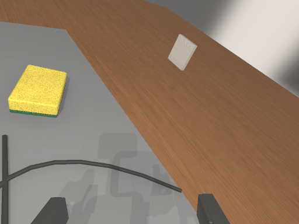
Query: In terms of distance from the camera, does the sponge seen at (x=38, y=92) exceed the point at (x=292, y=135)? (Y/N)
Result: N
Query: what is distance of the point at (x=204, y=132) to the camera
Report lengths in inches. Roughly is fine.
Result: 60 inches.
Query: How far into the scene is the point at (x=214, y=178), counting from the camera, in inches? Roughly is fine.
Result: Looks like 47 inches.
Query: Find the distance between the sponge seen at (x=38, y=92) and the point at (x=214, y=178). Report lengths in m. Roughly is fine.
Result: Roughly 1.18 meters in a straight line.
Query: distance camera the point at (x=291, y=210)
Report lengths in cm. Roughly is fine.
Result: That's 123 centimeters.
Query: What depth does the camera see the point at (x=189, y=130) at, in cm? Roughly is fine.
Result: 146 centimeters from the camera.
